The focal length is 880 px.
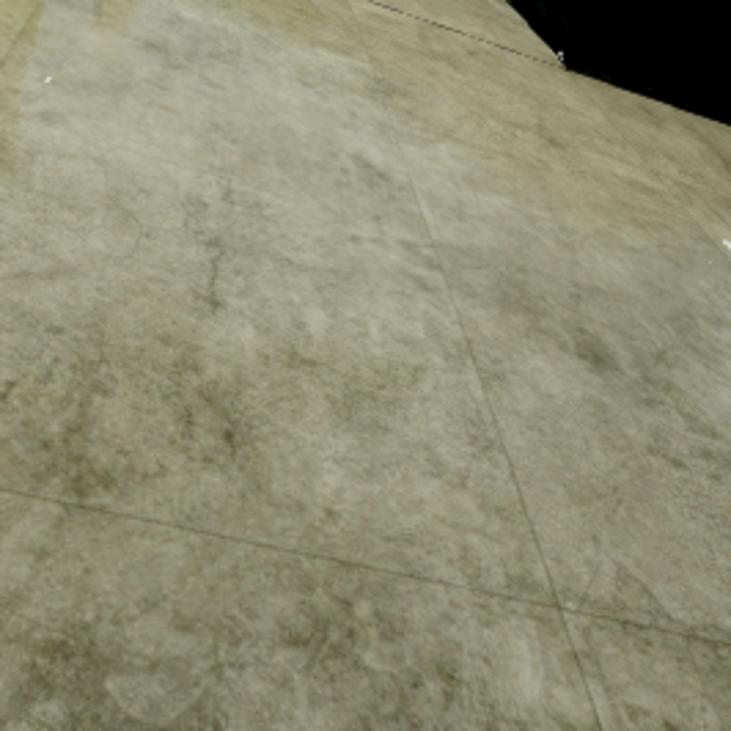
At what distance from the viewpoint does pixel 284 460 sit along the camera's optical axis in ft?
5.01

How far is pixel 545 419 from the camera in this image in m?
1.98

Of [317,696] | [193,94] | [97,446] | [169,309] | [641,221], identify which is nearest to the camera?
[317,696]

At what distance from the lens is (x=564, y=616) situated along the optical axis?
151 centimetres

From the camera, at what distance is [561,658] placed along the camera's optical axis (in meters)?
1.43

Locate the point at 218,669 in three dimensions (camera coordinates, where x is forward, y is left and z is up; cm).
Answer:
(115, 20, -40)

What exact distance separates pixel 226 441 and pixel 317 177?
1.24 metres

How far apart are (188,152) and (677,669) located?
66.2 inches

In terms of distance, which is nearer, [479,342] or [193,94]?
[479,342]

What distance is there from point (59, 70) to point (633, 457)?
185 centimetres

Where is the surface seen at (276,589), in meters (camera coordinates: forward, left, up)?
(1.29, 0.14, -0.33)

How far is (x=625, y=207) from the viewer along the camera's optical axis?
3.37m

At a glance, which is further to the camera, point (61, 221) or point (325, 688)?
point (61, 221)

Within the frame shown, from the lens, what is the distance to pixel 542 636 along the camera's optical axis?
1.45m

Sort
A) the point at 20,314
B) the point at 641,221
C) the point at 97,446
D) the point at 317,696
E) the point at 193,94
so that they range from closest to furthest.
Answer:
the point at 317,696 → the point at 97,446 → the point at 20,314 → the point at 193,94 → the point at 641,221

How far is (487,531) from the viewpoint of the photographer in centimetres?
160

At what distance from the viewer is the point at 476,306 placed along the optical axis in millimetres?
2283

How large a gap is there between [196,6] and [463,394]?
7.38 feet

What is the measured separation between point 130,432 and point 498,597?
664 mm

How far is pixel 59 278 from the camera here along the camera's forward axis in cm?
168

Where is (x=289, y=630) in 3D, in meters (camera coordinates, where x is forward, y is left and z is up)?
(1.25, 0.11, -0.38)

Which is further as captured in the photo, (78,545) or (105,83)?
(105,83)

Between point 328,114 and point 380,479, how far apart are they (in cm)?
176
